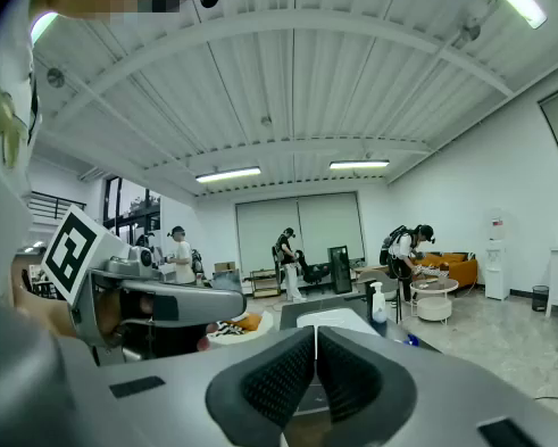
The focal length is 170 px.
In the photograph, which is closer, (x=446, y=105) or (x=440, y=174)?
(x=446, y=105)

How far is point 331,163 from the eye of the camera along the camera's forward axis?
3.019m

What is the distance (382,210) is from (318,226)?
76.31 inches

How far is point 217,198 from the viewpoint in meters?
4.975

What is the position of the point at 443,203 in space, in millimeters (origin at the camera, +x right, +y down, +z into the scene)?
(3406, -530, 2608)

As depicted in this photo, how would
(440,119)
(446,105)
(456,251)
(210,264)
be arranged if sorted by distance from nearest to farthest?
(446,105)
(440,119)
(456,251)
(210,264)

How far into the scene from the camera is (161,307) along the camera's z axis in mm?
114

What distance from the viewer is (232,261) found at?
182.33 inches

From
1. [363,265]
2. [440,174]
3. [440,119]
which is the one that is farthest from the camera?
[363,265]

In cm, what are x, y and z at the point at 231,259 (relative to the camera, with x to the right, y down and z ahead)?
(-131.3, 96.6, 464.0)

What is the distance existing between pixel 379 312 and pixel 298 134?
2902mm

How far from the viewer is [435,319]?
4.440 feet

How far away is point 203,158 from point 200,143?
1.200 feet

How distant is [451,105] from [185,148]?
4.458m

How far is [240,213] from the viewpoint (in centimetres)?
485.7

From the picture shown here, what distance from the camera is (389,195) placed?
173.58 inches

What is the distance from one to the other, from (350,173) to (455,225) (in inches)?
113.36

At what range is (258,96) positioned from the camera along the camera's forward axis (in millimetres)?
1956

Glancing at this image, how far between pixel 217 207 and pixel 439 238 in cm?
571.1

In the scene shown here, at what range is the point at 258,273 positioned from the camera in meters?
4.462

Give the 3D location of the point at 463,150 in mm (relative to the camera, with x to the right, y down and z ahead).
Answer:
(3272, -1489, 1966)

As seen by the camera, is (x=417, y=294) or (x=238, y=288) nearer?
(x=417, y=294)
